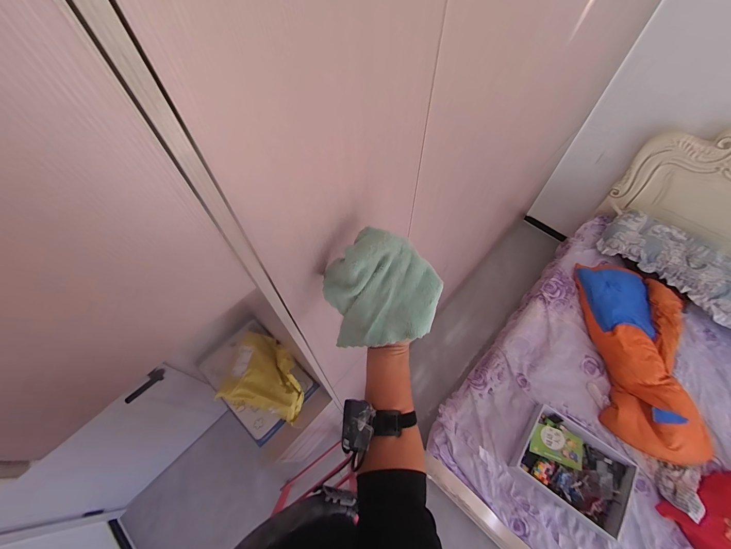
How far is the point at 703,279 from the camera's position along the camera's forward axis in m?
1.932

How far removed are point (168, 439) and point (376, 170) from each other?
2.182 meters

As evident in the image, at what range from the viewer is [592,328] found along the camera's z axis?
1.873m

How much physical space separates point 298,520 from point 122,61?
34.90 inches

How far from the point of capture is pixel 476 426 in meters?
1.675

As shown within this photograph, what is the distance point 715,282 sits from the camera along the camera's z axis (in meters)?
1.935

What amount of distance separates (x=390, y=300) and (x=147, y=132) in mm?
391

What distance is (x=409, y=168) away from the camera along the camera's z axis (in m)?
0.608

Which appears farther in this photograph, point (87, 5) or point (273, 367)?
point (273, 367)

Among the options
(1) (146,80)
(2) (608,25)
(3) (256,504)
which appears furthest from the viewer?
(3) (256,504)

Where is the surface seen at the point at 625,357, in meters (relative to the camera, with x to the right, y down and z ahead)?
(1.395, 0.444, 1.734)

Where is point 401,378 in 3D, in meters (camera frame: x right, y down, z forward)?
(0.060, 0.171, 0.530)

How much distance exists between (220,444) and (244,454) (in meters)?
0.172

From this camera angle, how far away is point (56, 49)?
189 mm

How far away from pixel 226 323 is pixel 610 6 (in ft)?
7.651

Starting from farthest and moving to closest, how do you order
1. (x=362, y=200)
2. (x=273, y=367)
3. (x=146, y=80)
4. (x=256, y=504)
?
1. (x=256, y=504)
2. (x=273, y=367)
3. (x=362, y=200)
4. (x=146, y=80)

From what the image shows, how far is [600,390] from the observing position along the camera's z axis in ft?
5.768

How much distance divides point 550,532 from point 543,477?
229mm

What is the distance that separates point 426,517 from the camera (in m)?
0.451

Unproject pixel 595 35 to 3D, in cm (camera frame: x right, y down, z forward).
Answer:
(113.5, -117.8, 159.7)

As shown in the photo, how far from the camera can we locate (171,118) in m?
0.254

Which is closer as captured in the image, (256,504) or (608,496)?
(608,496)

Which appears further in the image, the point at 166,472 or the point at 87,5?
the point at 166,472
